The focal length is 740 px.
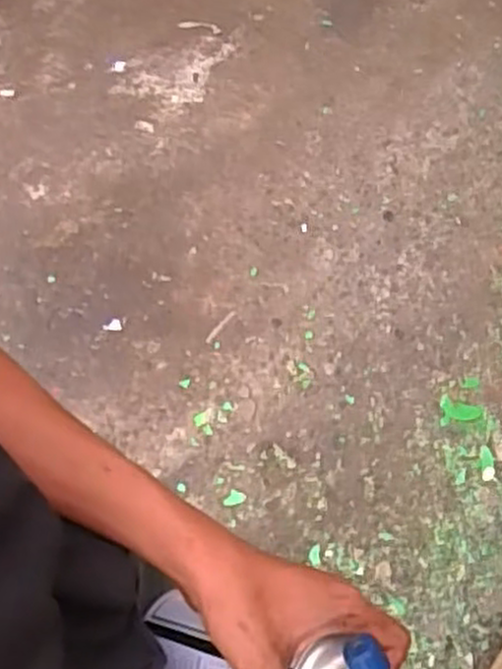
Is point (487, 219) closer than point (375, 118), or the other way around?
point (487, 219)

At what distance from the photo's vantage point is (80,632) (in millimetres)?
405

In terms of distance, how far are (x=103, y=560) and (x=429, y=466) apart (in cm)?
98.1

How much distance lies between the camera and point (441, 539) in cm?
127.1

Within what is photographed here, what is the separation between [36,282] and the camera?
1.564 meters

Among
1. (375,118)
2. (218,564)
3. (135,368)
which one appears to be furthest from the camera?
(375,118)

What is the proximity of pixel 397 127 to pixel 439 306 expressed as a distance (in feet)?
1.453

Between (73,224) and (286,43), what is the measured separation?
0.670 meters

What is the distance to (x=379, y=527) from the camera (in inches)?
50.98

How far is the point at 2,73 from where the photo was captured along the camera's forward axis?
177.4 cm

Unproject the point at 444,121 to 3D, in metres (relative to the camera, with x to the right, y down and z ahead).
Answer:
(0.431, -0.477, 1.580)

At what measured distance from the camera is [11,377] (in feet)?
1.450

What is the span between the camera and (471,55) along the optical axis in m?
1.679

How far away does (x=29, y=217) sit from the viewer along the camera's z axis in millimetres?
1612

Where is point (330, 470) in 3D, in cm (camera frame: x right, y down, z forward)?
(14.8, 24.1, 134.7)

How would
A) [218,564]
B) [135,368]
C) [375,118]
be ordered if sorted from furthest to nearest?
[375,118], [135,368], [218,564]

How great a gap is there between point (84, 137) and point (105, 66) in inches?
7.59

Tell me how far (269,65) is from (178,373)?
782 millimetres

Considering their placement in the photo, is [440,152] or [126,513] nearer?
[126,513]

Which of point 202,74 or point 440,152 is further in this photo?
point 202,74

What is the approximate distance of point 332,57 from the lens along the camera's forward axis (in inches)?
67.45

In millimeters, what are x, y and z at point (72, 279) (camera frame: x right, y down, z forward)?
(-347, -115, 1559)

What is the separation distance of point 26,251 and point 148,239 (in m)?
0.241
